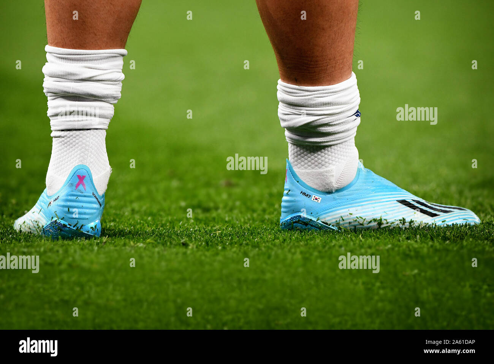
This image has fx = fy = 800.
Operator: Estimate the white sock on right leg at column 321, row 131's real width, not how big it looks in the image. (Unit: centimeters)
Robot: 10.0 centimeters.
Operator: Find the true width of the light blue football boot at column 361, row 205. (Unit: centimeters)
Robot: 9.1 centimeters.
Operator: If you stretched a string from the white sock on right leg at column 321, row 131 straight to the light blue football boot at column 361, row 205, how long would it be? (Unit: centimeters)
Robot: 13.0 centimeters.
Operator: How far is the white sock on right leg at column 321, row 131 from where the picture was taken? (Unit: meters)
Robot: 1.078 meters.
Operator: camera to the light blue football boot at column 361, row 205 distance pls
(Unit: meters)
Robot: 1.130 meters.
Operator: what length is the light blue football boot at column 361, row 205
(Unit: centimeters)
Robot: 28.2 centimeters.
